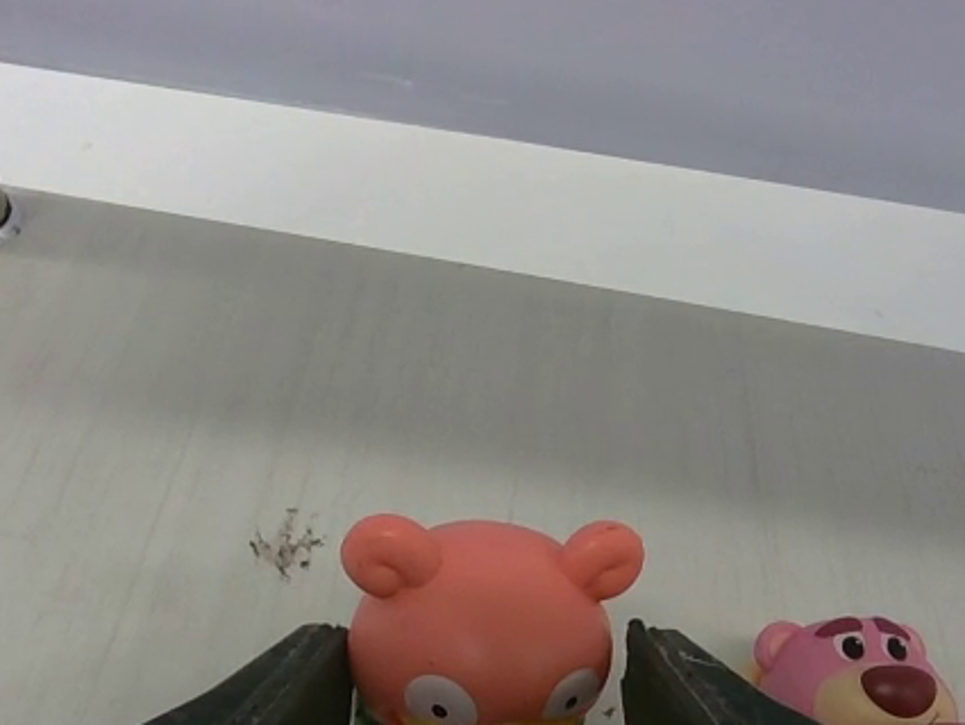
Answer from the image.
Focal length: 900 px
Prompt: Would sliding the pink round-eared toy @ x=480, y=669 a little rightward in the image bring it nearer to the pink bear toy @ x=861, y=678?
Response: yes

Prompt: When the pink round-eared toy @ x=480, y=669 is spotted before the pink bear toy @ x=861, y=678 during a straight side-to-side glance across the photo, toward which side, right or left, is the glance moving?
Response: right

